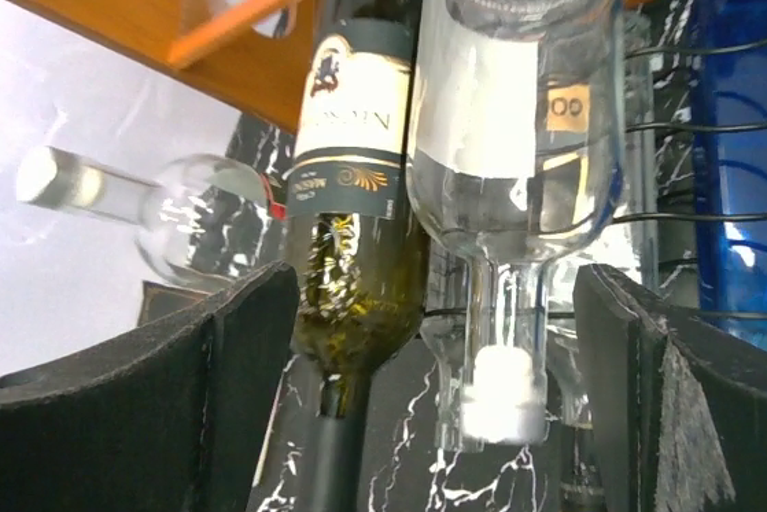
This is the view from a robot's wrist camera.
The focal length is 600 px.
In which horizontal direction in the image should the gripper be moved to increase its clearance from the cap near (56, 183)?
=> Right.
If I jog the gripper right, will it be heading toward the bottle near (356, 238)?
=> No.
